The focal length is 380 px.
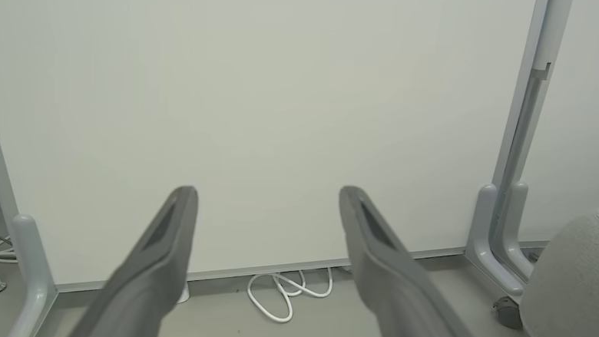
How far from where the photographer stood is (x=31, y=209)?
2.194 feet

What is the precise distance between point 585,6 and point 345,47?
1.559ft

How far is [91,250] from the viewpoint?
72.5cm

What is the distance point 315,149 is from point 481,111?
345 mm

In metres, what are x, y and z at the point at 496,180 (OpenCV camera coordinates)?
(0.438, 0.027, 0.848)

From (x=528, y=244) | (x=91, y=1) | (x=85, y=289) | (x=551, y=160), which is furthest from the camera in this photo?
(x=528, y=244)

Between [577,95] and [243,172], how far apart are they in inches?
28.02

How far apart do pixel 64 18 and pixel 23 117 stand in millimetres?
184

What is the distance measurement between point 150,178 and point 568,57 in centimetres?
85.3

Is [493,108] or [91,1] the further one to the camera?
[493,108]

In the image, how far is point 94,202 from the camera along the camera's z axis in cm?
68.6

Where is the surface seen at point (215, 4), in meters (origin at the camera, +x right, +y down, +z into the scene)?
(-0.134, -0.265, 0.596)

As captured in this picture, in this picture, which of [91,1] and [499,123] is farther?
[499,123]

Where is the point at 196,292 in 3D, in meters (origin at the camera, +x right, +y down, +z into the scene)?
(-0.235, 0.284, 0.848)

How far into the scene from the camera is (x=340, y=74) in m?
0.68

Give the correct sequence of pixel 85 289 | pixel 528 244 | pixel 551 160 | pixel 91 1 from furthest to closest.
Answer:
pixel 528 244, pixel 551 160, pixel 85 289, pixel 91 1

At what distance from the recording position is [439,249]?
0.90 m

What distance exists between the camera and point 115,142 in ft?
2.13

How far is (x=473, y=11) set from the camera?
26.96 inches

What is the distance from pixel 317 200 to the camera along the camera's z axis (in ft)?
2.55

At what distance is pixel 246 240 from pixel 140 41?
432 mm

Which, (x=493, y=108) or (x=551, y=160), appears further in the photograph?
(x=551, y=160)

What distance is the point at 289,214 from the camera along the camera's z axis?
0.78 metres
